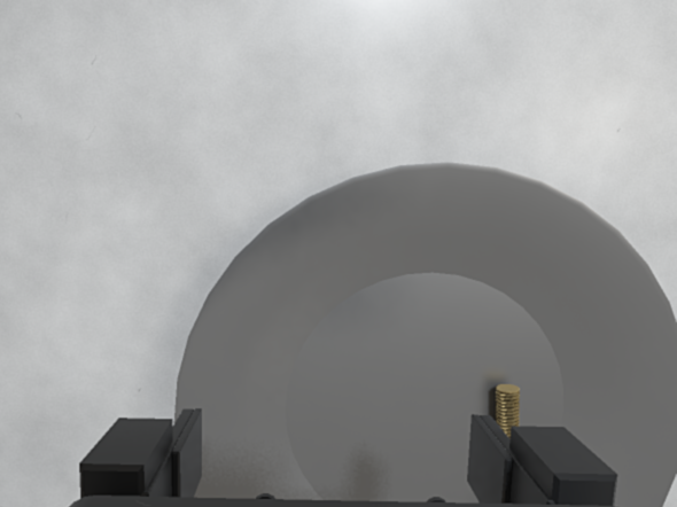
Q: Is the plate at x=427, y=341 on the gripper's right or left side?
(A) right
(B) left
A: (A)
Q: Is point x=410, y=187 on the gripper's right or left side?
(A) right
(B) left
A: (A)
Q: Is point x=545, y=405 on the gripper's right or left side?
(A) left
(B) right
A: (B)
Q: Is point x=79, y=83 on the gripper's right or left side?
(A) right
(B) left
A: (B)
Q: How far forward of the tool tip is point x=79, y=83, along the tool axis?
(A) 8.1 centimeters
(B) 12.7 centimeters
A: (B)
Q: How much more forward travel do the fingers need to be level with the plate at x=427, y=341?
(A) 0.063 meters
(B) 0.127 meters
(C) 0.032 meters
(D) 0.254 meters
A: (B)
